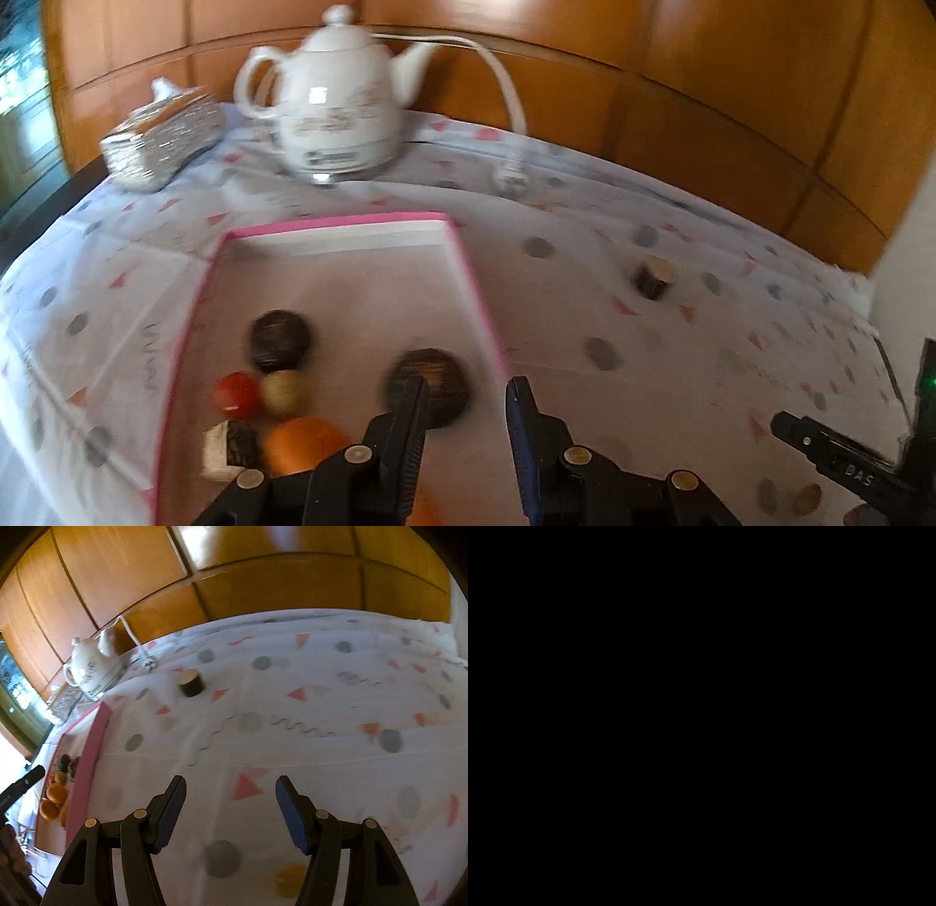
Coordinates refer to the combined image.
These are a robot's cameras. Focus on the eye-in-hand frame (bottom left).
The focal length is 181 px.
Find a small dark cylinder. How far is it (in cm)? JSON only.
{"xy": [191, 684], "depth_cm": 23.7}
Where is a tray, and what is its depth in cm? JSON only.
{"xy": [92, 748], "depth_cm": 22.5}
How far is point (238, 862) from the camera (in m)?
0.107
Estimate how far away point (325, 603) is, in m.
0.291
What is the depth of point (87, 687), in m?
0.373
